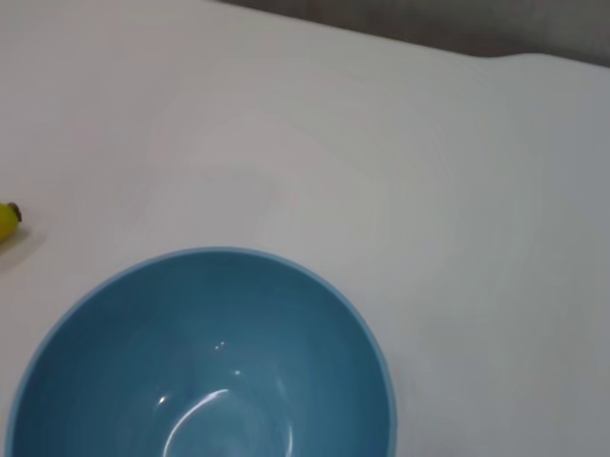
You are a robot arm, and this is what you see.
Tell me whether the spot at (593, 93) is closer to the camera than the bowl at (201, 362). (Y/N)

N.

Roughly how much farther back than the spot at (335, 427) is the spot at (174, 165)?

Around 0.120 m.

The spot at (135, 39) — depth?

Around 0.480 m.

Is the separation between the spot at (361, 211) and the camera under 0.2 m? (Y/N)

N.

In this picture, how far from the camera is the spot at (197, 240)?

Around 0.353 m.

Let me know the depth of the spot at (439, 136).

Around 0.418 m.

